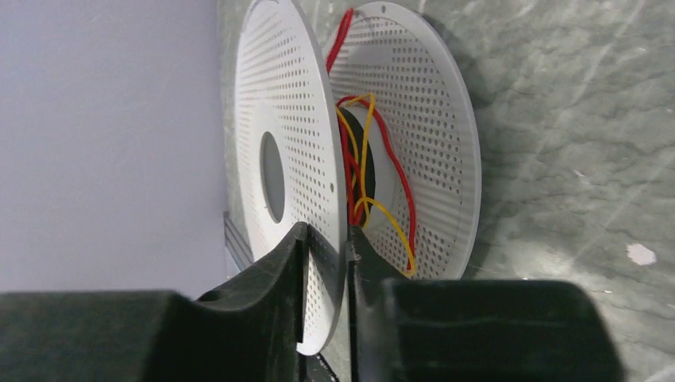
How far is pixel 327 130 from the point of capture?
0.127m

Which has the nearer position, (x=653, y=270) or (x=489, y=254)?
(x=653, y=270)

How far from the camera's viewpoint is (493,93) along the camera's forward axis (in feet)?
0.492

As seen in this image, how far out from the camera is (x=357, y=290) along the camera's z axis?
77 millimetres

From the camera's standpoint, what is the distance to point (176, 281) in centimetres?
68.6

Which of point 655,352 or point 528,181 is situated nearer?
point 655,352

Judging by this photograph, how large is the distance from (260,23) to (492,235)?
0.163 metres

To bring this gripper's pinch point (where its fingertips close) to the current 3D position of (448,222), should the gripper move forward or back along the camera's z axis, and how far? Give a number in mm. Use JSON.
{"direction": "forward", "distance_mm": 23}

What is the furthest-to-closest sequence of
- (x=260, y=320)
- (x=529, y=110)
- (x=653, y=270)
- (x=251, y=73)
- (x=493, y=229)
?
(x=251, y=73) → (x=493, y=229) → (x=529, y=110) → (x=653, y=270) → (x=260, y=320)

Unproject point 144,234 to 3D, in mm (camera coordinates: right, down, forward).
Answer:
(-366, 83, 631)

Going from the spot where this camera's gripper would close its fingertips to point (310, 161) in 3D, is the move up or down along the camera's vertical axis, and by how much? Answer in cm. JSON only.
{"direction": "up", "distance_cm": 3.0}

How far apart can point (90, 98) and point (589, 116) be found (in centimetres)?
65.2

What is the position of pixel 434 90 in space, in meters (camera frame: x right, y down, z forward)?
(0.045, -0.049, 0.171)

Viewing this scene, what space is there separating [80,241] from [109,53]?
12.43 inches

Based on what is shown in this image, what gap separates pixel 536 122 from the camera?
0.135 meters

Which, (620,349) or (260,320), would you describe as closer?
(260,320)

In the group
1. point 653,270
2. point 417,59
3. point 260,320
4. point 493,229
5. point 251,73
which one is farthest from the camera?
point 251,73

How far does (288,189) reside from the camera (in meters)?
0.180

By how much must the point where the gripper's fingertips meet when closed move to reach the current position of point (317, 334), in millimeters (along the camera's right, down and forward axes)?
(-6, 46, 4)

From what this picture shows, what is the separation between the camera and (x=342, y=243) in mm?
126

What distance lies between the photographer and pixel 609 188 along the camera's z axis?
0.382 ft

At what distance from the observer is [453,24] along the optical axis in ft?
0.538

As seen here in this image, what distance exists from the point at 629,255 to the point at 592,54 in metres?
0.068

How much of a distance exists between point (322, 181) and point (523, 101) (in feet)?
0.286

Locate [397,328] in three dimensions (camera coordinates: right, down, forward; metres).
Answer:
(0.005, 0.013, 0.032)

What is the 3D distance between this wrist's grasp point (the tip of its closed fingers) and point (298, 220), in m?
0.026

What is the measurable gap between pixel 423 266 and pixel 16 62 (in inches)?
24.83
